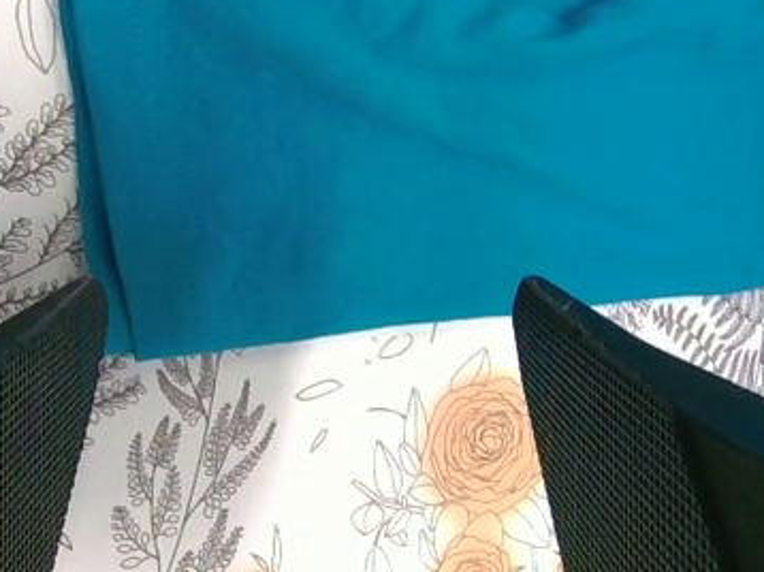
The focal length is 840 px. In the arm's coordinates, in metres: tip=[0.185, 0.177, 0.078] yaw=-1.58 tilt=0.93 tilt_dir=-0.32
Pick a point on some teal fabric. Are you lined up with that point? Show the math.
Teal fabric: pixel (438, 20)
Spot straight below the gripper: (215, 265)
Offset right in the picture ≈ 0.062 m
Offset up in the picture ≈ 0.064 m
Picture right, in the arm's axes = (cos(yaw), sin(yaw)) = (cos(-1.58), sin(-1.58)) = (-0.009, -1.000)
Picture up, in the arm's axes = (-sin(yaw), cos(yaw)) = (1.000, -0.009)
Move = offset right * picture right + offset up * picture up = 0.062 * (-0.009, -1.000) + 0.064 * (1.000, -0.009) = (0.063, -0.063) m
Target = tip + move = (0.185, 0.177) + (0.063, -0.063) = (0.248, 0.114) m
Length of the move = sqrt(0.063^2 + (-0.063)^2) = 0.089 m
Lined up (within 0.02 m)? 0.089 >= 0.02, so no
